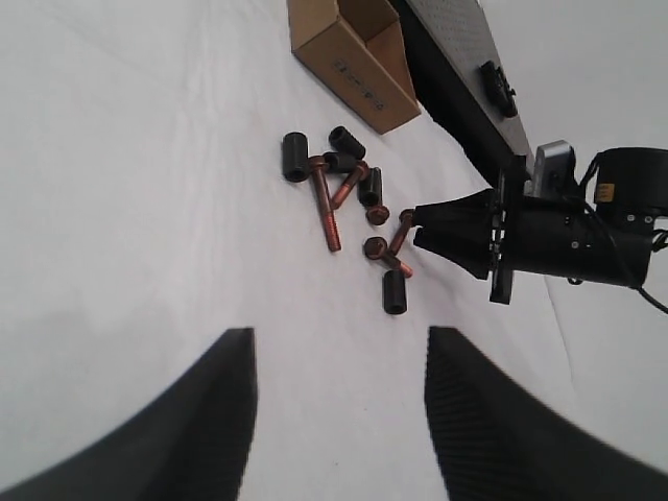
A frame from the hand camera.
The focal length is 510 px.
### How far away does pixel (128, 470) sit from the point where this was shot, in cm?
Maybe 6.5 cm.

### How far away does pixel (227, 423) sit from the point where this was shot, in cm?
Maybe 9.3 cm.

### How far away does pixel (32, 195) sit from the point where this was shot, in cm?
Maybe 22.0 cm.

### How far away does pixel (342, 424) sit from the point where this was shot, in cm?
Maybe 31.7 cm.

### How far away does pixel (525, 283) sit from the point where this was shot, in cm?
Maybe 81.1 cm.

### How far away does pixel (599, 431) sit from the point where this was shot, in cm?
Maybe 78.2 cm.

